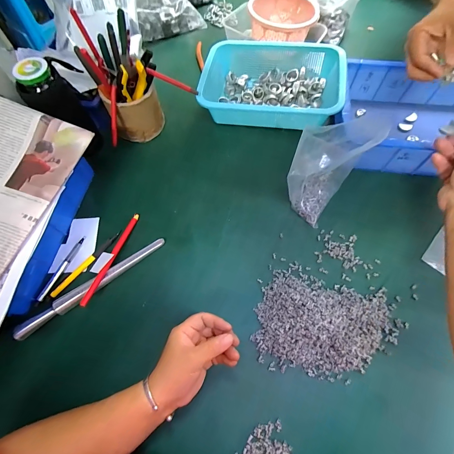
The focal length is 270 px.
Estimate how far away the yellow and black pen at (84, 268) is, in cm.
44.7
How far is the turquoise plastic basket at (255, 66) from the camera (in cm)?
54.3
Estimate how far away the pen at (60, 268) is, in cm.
44.5
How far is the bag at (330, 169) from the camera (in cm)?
42.7
